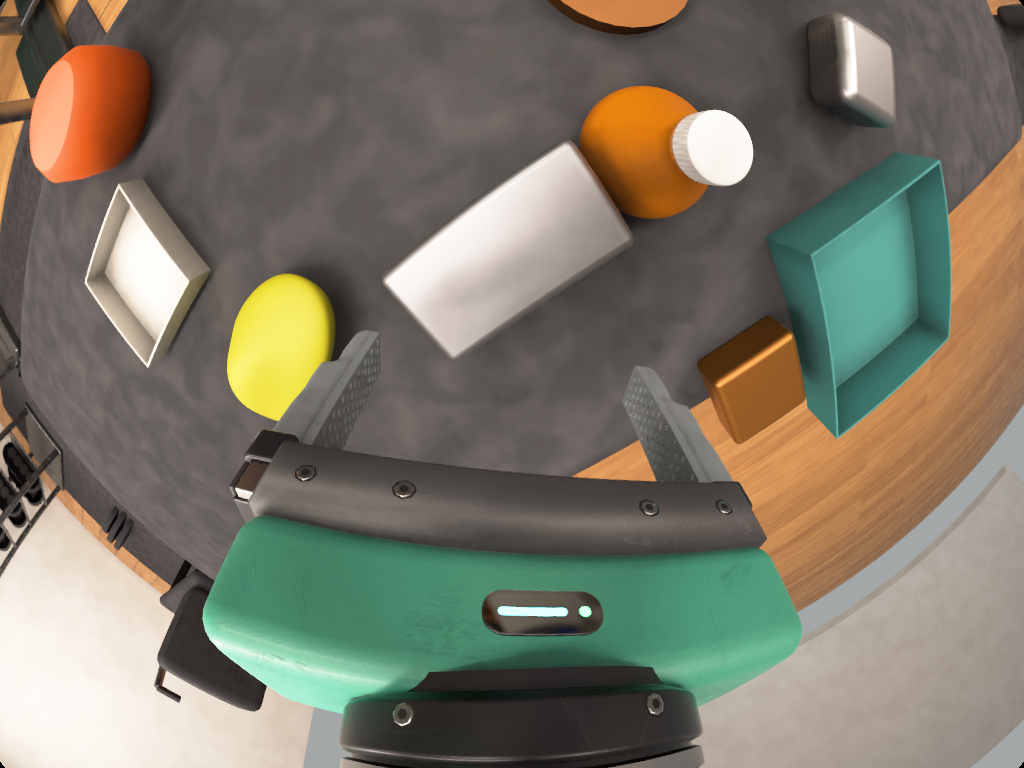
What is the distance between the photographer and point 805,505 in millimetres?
1711

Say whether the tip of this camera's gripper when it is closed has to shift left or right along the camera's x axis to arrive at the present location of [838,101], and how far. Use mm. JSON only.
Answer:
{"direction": "right", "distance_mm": 227}

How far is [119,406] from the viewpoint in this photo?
297 mm

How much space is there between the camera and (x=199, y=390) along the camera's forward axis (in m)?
0.29

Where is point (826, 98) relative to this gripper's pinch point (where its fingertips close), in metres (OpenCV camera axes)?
(0.224, -0.195, -0.015)

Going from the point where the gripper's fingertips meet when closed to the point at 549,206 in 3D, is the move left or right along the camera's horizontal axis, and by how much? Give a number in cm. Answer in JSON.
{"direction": "right", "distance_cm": 2.1}

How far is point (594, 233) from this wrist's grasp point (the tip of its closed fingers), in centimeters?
8.9

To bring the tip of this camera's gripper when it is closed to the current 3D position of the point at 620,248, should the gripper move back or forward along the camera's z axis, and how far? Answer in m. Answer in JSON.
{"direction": "forward", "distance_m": 0.029}

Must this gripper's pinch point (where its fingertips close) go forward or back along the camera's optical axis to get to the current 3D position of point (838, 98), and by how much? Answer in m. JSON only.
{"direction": "back", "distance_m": 0.025}

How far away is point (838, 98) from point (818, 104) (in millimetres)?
26

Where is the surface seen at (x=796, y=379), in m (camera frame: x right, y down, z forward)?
(0.231, -0.004, 0.252)

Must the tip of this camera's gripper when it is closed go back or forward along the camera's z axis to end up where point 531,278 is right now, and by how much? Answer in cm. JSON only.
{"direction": "forward", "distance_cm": 3.7}

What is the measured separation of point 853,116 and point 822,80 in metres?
0.04

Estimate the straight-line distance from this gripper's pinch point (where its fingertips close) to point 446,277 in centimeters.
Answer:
7.0

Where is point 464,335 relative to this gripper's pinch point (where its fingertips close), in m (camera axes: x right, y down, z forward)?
(-0.025, -0.021, 0.054)

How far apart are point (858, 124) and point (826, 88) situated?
0.06m

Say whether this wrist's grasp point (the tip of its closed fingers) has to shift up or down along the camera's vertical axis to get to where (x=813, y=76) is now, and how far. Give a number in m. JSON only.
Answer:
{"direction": "up", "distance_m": 0.216}

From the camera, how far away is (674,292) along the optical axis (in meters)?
0.26

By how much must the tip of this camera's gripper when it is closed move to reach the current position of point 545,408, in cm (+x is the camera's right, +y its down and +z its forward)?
(2.9, 2.7, 14.2)

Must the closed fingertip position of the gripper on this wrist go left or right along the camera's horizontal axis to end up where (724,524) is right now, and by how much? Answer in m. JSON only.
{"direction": "right", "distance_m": 0.049}
